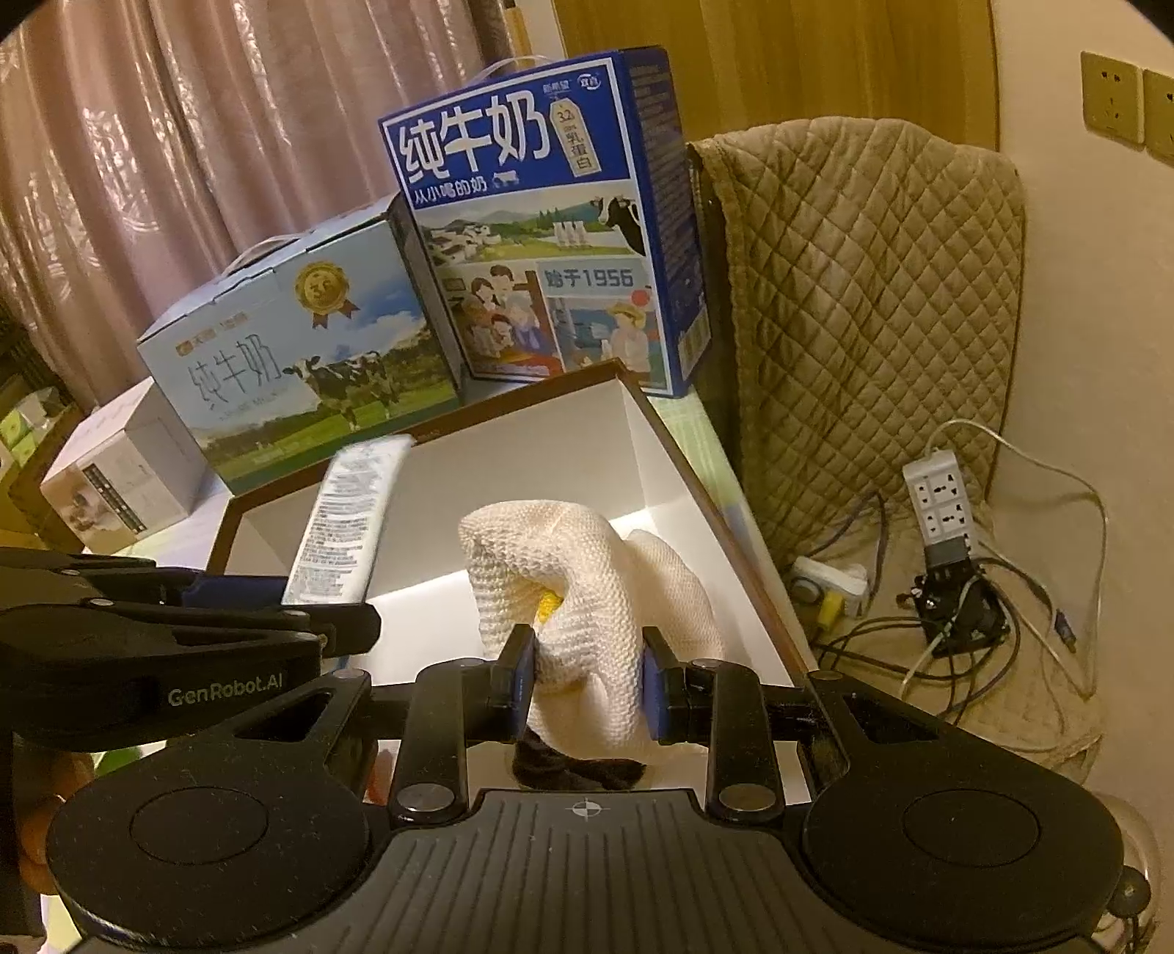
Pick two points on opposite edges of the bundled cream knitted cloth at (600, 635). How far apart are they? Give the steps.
Actual span: about 6.8 cm
Opposite edges: (572, 504), (627, 757)
Span in the image = sqrt((627 - 572)^2 + (757 - 504)^2) = 259 px
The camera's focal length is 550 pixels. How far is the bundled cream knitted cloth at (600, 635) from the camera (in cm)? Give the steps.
Distance = focal length * actual span / span in the image = 550 * 6.8 / 259 = 14.4 cm
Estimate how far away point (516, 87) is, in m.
0.295
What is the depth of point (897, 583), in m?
0.614
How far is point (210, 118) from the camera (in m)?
0.832
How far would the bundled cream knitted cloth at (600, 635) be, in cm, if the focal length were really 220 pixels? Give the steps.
Distance = focal length * actual span / span in the image = 220 * 6.8 / 259 = 5.8 cm
